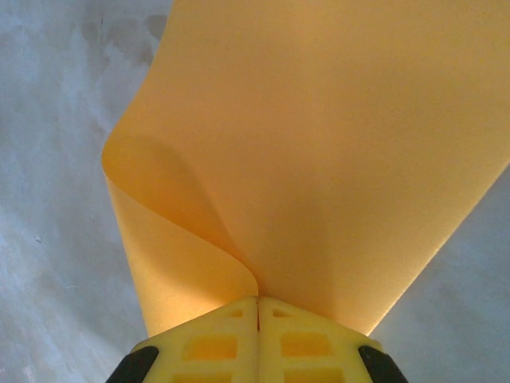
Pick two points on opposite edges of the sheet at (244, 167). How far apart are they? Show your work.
Actual size: about 12.3 cm
Edge pixels: (103, 167), (504, 167)
Apparent size = 504 - 103 = 401 px
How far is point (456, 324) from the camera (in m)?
0.069
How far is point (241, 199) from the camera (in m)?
0.092
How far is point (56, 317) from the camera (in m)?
0.157
